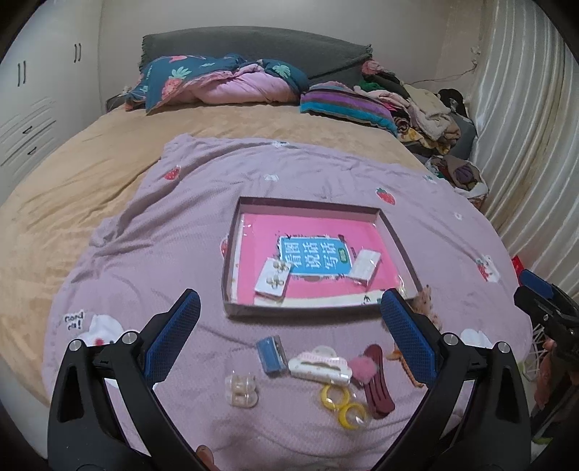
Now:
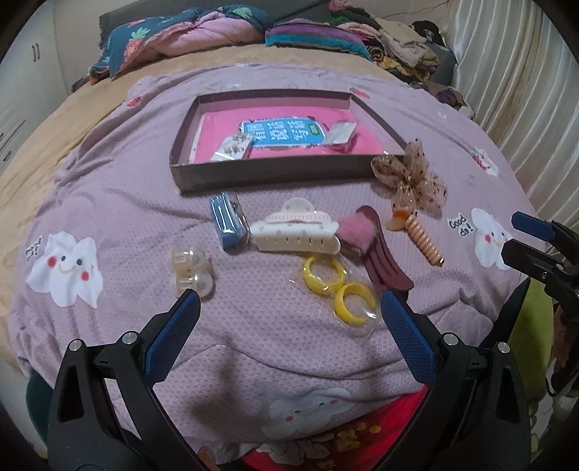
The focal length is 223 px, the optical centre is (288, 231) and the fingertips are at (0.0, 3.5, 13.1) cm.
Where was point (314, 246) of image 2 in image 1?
[332, 382]
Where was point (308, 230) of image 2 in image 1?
[331, 375]
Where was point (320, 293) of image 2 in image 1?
[331, 408]
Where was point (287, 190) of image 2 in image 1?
[316, 325]
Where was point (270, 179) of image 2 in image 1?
[303, 316]
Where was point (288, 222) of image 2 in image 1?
[317, 364]
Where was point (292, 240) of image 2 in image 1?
[318, 377]
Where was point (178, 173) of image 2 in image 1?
[230, 307]
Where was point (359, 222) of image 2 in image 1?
[366, 366]
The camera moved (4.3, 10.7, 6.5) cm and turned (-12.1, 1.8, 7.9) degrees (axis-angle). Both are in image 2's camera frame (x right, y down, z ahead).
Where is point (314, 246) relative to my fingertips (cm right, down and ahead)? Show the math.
Match in image 1: (332, 382)
Lens distortion: too large to triangulate
Depth ≈ 18.3 cm
Right of the camera = (x - centre x) · depth / focal length = (314 - 288) · 18.3 / 223 = 2.1 cm
Down from the camera = (y - centre y) · depth / focal length = (246 - 231) · 18.3 / 223 = 1.2 cm
From the fingertips = (right, down, depth) - fingertips = (2.1, 1.2, 18.3) - (0.0, 3.5, 13.1) = (2.1, -2.3, 5.2) cm
If I closed now, would that point be between the fingertips? no
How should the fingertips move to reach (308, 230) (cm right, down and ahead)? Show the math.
Match in image 1: (331, 375)
Lens distortion: too large to triangulate
Depth ≈ 17.5 cm
Right of the camera = (x - centre x) · depth / focal length = (308 - 288) · 17.5 / 223 = 1.6 cm
Down from the camera = (y - centre y) · depth / focal length = (230 - 231) · 17.5 / 223 = -0.1 cm
From the fingertips = (right, down, depth) - fingertips = (1.6, -0.1, 17.5) - (0.0, 3.5, 13.1) = (1.6, -3.6, 4.4) cm
If I closed now, would that point be between the fingertips? no
